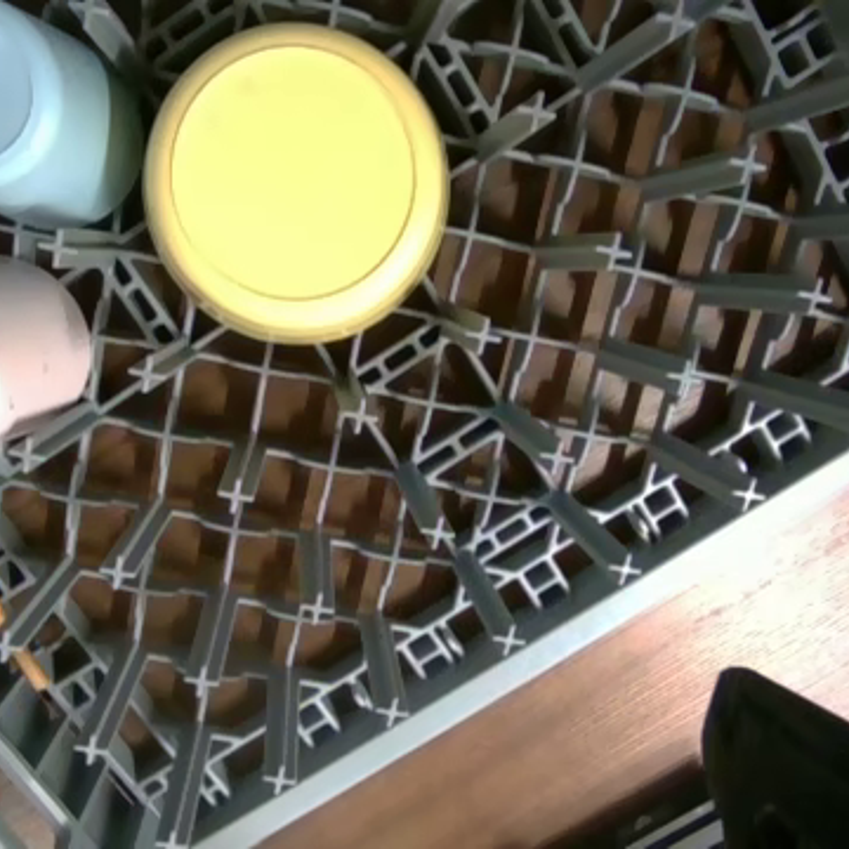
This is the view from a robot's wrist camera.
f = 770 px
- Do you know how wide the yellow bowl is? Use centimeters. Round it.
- Approximately 10 centimeters
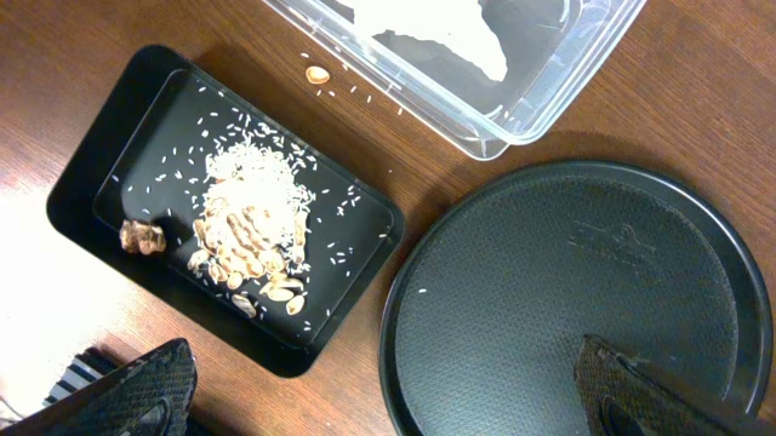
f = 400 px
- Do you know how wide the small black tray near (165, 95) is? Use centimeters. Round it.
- Approximately 19 centimeters
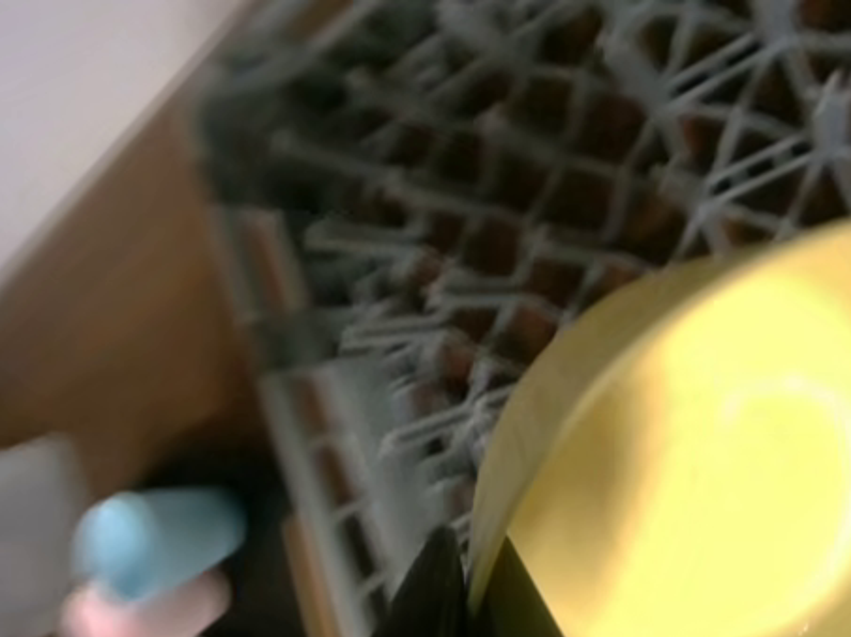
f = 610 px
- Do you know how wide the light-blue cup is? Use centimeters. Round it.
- Approximately 7 centimeters
